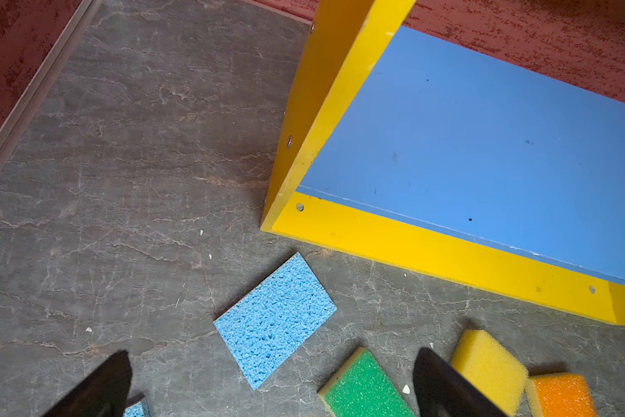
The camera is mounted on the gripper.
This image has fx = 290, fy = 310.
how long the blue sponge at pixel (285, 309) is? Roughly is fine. 12 centimeters
